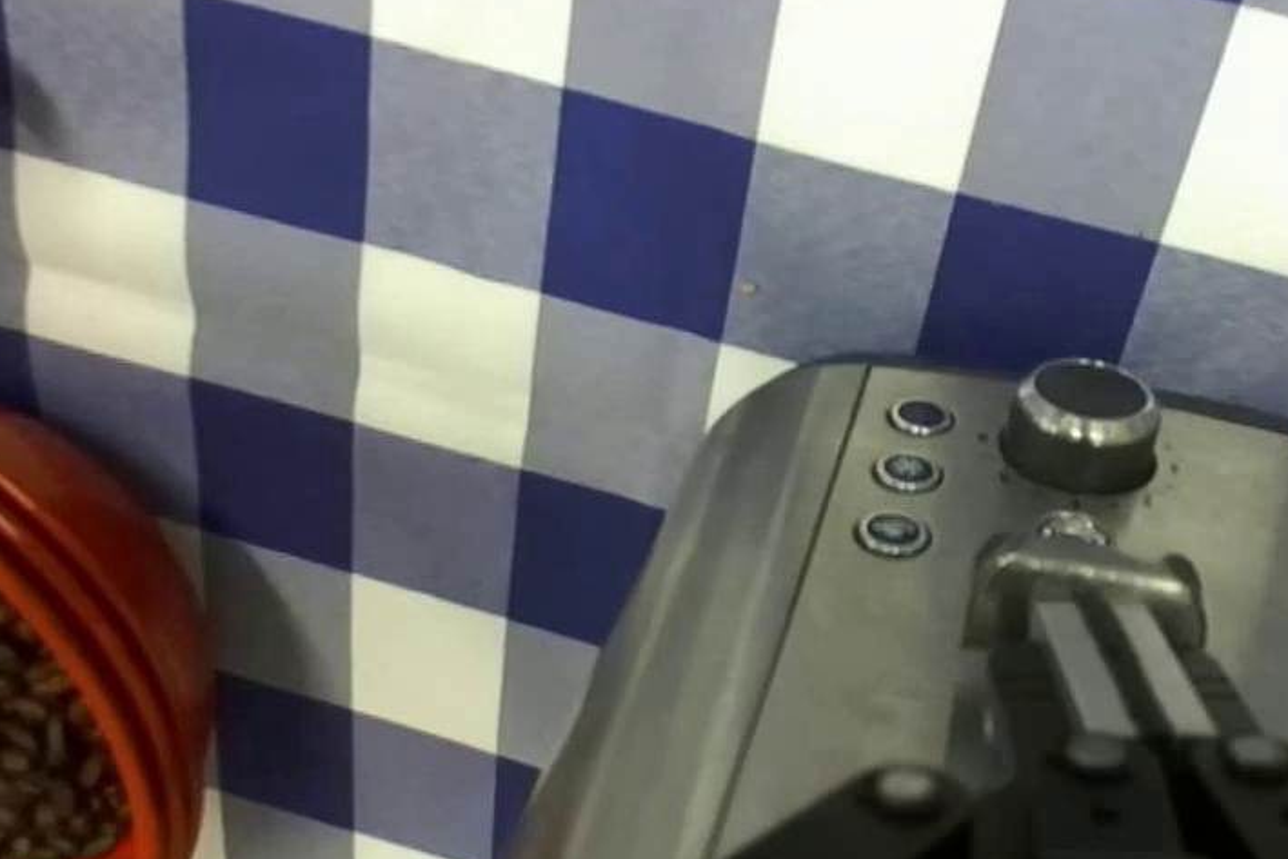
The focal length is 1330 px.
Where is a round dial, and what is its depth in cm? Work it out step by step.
Position in the image: (1081, 429)
Opposite edges: (1008, 417), (1158, 436)
Size in the image = sqrt((1158 - 1008)^2 + (436 - 417)^2) = 151 px
Actual size ≈ 2.5 cm
Depth = focal length * actual size / size in the image = 1330 * 2.5 / 151 = 22.0 cm
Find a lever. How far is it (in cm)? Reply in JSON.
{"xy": [1087, 576], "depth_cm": 18.4}
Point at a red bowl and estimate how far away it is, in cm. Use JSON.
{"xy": [106, 549], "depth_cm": 28.5}
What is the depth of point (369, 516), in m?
0.322
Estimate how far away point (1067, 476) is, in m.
0.222
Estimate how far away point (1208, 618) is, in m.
0.200
